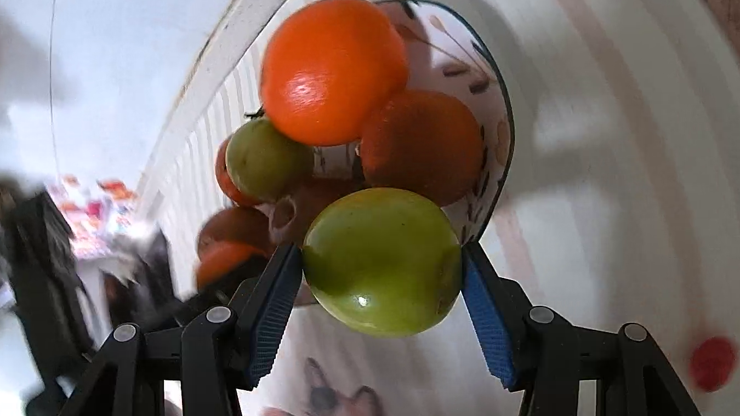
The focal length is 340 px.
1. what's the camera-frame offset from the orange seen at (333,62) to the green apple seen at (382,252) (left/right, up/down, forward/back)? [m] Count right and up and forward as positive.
+0.022, -0.074, -0.048
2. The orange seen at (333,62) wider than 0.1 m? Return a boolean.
False
